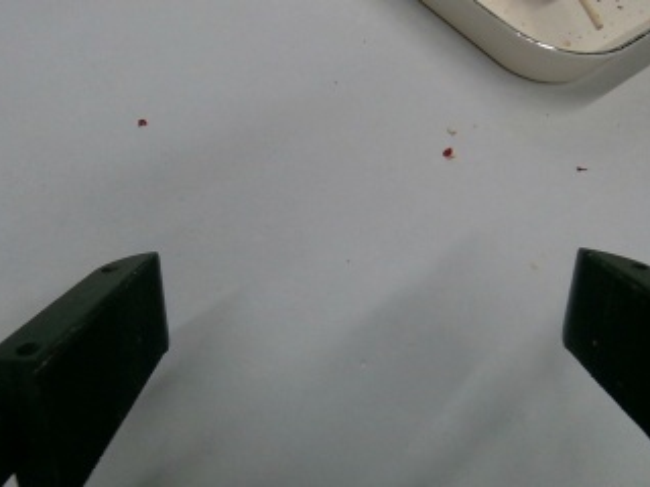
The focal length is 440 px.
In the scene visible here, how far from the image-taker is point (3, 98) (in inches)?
5.63

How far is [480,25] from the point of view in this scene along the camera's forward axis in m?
0.167

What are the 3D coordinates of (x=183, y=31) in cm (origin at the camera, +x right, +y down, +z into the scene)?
(-5.4, -8.1, 16.7)

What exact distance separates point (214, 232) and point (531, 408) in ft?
0.316

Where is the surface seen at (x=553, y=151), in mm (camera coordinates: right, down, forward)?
(80, -32, 155)

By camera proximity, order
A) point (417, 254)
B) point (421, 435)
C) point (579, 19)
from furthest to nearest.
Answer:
point (579, 19), point (417, 254), point (421, 435)

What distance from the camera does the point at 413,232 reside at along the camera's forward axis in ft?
0.437

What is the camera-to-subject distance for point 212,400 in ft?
0.343

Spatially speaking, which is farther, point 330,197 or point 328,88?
point 328,88

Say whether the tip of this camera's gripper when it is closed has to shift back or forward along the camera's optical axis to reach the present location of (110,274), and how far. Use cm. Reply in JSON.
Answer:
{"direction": "back", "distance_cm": 3.7}

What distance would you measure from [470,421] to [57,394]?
90 millimetres

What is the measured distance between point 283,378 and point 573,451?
7.3 centimetres

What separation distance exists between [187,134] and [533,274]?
0.115 metres

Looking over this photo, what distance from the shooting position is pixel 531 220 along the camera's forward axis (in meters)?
0.140

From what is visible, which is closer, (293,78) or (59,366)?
(59,366)

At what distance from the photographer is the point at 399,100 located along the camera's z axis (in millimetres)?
160

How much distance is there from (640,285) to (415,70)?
0.395 feet

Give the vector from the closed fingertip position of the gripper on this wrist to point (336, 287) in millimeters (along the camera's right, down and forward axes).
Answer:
(-5, 5, 8)

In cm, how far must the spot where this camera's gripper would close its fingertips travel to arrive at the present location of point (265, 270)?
2.6

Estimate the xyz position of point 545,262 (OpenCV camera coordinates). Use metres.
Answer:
(0.066, 0.006, 0.132)

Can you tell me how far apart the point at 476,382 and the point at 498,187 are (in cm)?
6.5

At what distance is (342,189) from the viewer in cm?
13.8

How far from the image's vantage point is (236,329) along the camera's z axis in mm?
113

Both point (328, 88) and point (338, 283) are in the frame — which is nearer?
point (338, 283)

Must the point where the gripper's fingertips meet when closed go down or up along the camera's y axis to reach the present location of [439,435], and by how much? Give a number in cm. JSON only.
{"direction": "down", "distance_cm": 3.9}

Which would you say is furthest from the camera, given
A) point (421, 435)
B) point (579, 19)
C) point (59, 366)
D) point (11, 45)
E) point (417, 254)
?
point (579, 19)

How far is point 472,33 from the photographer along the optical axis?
0.173 metres
